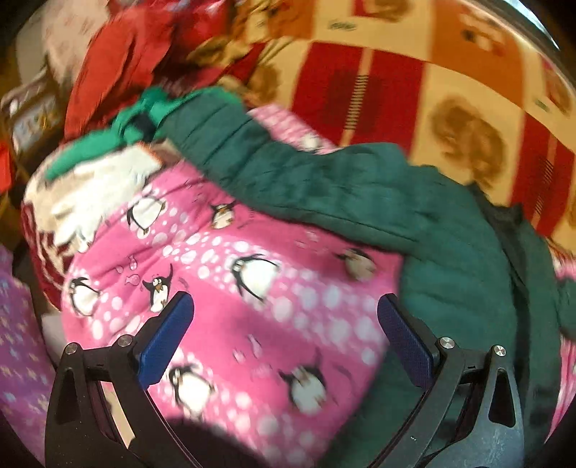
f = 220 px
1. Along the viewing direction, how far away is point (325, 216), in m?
0.261 meters
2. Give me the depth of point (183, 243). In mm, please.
266 millimeters
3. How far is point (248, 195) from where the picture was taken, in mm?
296 millimeters
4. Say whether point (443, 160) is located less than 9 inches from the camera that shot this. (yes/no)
no
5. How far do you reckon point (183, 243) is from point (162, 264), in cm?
3.9 centimeters
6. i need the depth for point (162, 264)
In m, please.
0.244 meters
